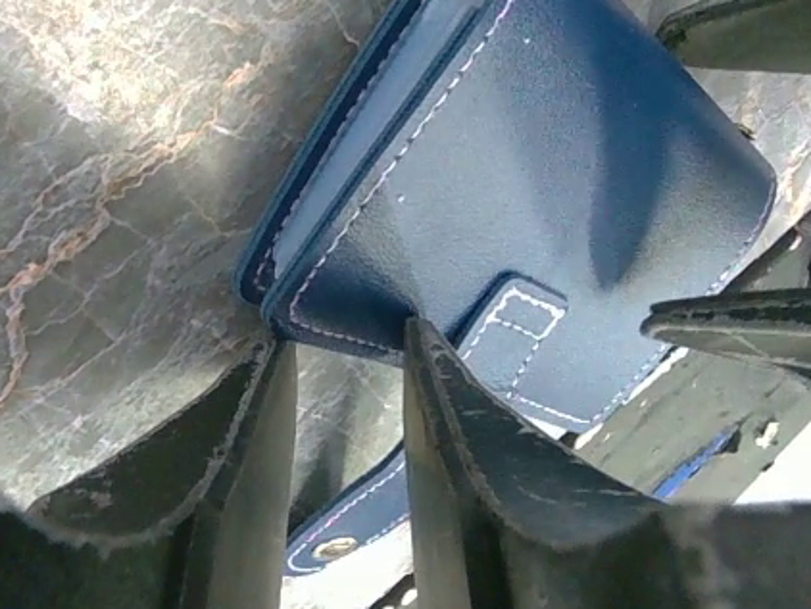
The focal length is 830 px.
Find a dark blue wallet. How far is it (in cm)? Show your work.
Position in the image: (525, 191)
Opposite edges: (381, 360), (646, 31)
Size in pixels = sqrt((646 - 381)^2 + (360 - 31)^2) = 422 px
Physical size ≈ 7.2 cm
Depth = focal length * physical size / size in pixels = 830 * 7.2 / 422 = 14.2 cm
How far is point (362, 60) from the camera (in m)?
0.13
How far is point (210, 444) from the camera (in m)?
0.09
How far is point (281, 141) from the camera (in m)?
0.14
